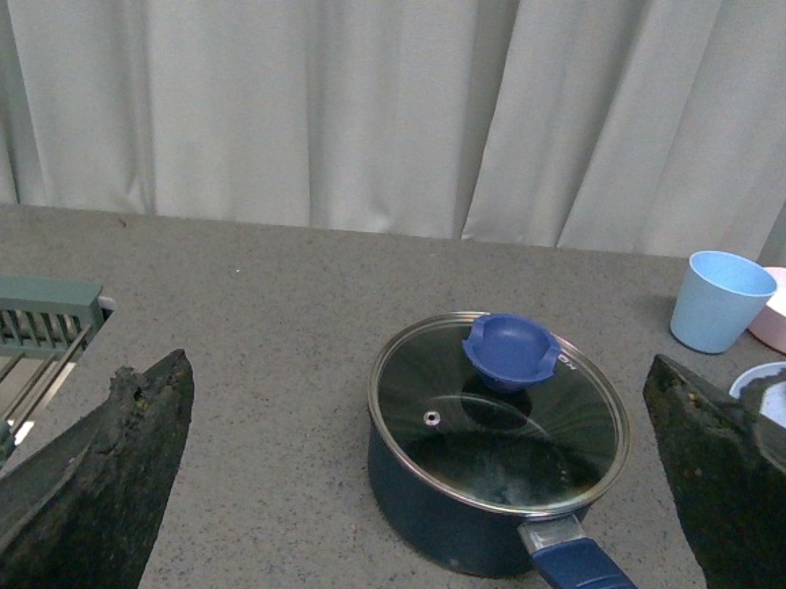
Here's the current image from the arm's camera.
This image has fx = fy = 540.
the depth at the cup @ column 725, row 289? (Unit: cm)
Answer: 50.2
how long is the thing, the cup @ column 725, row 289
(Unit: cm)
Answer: 10.4
